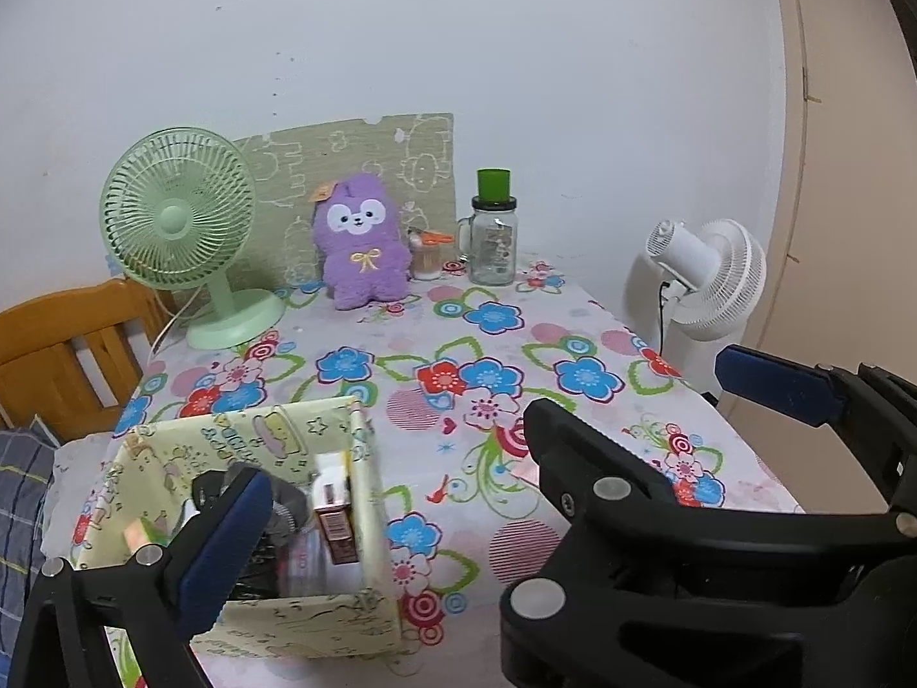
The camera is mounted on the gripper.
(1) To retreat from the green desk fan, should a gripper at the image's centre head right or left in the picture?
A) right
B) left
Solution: A
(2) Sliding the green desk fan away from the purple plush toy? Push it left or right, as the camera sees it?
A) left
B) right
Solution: A
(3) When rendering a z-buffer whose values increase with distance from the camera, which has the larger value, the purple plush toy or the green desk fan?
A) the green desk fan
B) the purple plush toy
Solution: B
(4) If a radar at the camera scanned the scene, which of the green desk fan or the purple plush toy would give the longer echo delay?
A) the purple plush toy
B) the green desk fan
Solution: A
